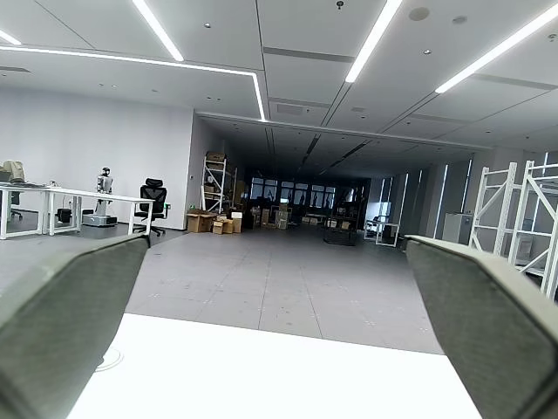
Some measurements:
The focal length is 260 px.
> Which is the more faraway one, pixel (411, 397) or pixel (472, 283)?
pixel (411, 397)
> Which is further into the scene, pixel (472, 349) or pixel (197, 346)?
pixel (197, 346)
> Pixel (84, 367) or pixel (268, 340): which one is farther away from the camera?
pixel (268, 340)
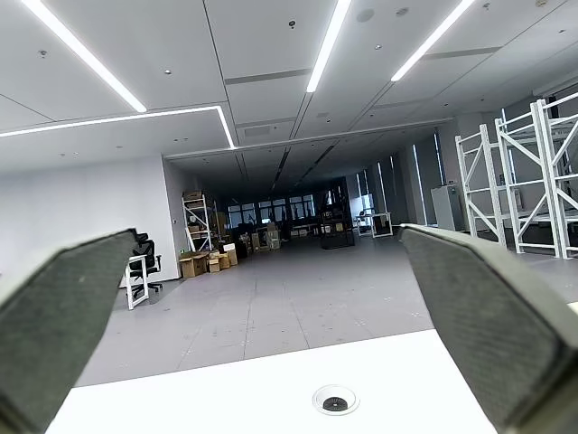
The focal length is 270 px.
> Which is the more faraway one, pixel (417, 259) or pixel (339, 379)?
pixel (339, 379)
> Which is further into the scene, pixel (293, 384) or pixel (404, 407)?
pixel (293, 384)
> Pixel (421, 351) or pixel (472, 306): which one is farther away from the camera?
pixel (421, 351)
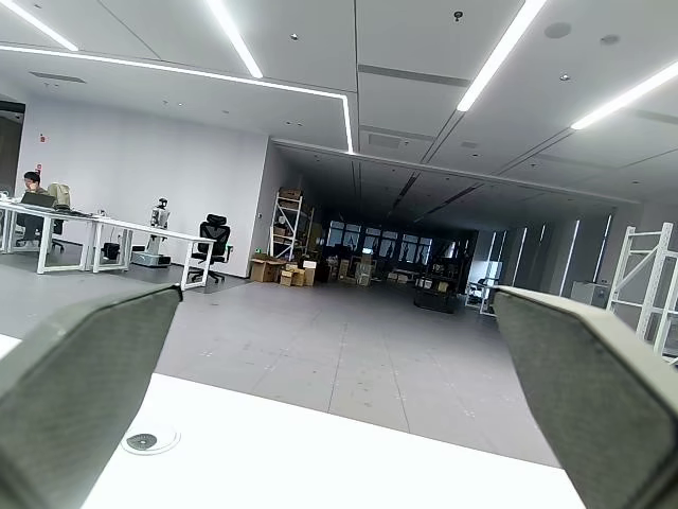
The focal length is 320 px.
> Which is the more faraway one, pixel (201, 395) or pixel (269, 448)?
pixel (201, 395)
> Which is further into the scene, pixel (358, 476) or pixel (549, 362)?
pixel (358, 476)
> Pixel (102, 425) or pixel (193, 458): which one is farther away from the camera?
pixel (193, 458)
